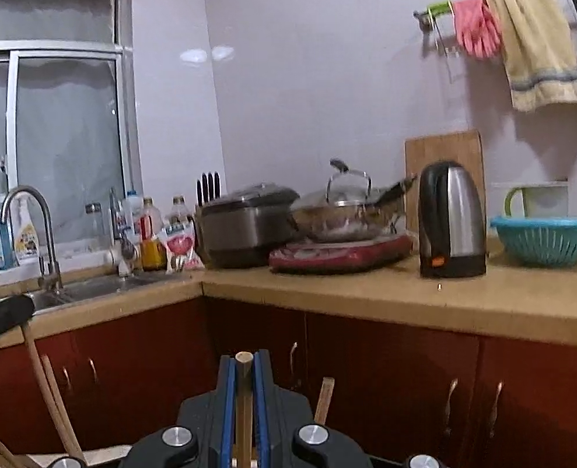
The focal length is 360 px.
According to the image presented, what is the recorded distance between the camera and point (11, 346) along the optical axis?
55.8cm

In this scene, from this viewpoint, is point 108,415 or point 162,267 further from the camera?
point 162,267

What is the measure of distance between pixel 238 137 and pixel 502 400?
1.503 m

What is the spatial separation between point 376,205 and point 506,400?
0.492m

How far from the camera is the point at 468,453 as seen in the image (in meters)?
0.463

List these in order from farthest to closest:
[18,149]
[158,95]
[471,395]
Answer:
1. [158,95]
2. [18,149]
3. [471,395]

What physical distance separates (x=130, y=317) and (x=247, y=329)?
287mm

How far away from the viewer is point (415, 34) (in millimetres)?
998

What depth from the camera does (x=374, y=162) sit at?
3.866 feet

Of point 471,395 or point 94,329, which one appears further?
point 94,329

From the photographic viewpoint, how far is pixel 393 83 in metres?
1.087

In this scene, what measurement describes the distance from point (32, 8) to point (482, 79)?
1.935 metres

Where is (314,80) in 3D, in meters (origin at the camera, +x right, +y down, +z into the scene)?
(0.114, -0.600, 1.302)

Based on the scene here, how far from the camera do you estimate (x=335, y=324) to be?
650 mm

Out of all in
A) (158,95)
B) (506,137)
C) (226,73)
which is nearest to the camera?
(506,137)

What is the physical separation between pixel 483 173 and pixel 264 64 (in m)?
1.024

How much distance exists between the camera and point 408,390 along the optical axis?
0.544 metres

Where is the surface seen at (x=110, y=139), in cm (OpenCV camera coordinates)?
(-80.1, -45.9, 146.7)

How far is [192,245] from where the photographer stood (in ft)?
3.927

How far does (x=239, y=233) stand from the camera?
1.036 meters

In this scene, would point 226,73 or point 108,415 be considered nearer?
point 108,415

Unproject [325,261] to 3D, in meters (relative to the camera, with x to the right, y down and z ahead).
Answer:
(0.083, 0.061, 0.802)

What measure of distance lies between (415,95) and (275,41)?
695 millimetres
